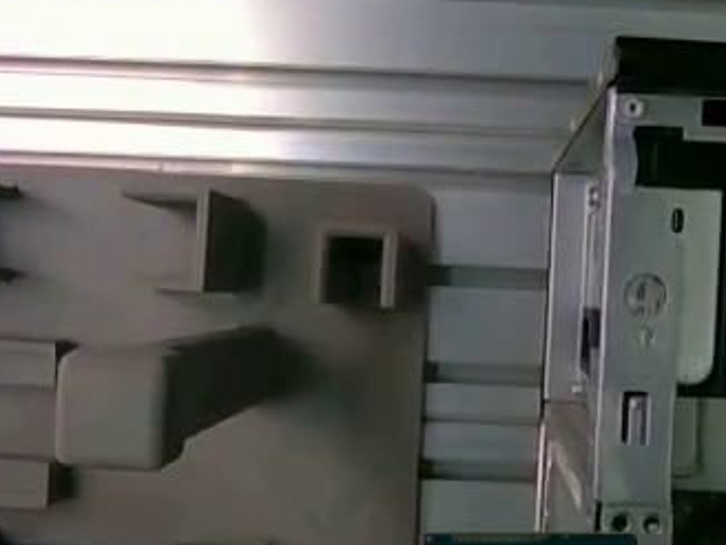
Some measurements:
- Range to the spot at pixel <25, 238>, in m? Leave out the unit.
= 0.379
- Under 0.6 m from the camera, the spot at pixel <419, 85>? (yes/no)
= yes
- Could you estimate how far the spot at pixel <366, 368> is from the camera, in m? Leave out the unit.
= 0.360
- Between the spot at pixel <662, 145> and the spot at pixel <421, 138>, what's the distance, in m? Leave out the unit.
= 0.183
- how far away is the spot at pixel <461, 492> from the spot at pixel <366, 368>
(in m) Leave out the unit.
= 0.064
- What distance is the spot at pixel <527, 278> from the camera at, in m? Leave out the unit.
= 0.358
